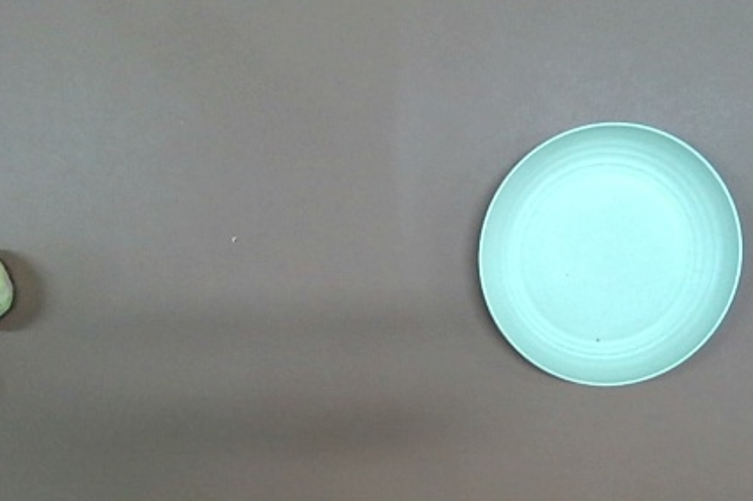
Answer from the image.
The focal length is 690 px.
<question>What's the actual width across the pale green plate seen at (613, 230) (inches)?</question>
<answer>around 8.8 in</answer>
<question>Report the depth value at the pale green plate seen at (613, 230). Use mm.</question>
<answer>around 602 mm</answer>
